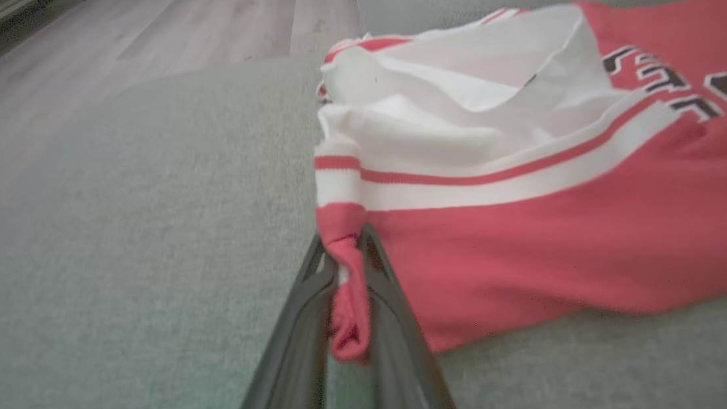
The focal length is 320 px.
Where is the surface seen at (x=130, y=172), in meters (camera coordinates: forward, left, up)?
(0.170, 0.129, 0.018)

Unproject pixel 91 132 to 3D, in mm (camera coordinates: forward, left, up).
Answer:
(216, 194, 52)

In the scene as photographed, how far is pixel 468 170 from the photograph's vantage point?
11.8 centimetres

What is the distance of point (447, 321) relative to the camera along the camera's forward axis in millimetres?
88

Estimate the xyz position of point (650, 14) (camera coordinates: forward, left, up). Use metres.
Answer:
(0.259, -0.230, 0.153)

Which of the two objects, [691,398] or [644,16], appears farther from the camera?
[644,16]

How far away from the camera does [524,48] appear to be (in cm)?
13.6

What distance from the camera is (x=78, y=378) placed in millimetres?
97

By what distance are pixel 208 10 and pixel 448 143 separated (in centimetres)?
185.3

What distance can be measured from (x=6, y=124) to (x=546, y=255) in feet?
4.992

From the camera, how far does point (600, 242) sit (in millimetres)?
100

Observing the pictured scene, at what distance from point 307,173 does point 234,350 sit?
3.18 inches

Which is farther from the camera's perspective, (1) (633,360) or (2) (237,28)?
(2) (237,28)

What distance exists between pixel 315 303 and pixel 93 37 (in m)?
2.020

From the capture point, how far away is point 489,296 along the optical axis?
0.093 meters

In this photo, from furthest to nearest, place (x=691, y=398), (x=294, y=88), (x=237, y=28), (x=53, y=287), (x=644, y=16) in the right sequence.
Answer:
(x=237, y=28) > (x=644, y=16) > (x=294, y=88) > (x=53, y=287) > (x=691, y=398)

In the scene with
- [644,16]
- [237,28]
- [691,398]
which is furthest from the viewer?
[237,28]

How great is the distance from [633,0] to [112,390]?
0.599 m

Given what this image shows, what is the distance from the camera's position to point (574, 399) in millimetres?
85

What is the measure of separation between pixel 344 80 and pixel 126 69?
54.95 inches

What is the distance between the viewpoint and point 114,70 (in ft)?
3.759

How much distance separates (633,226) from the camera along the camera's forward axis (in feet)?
0.341

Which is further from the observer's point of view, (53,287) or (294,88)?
(294,88)
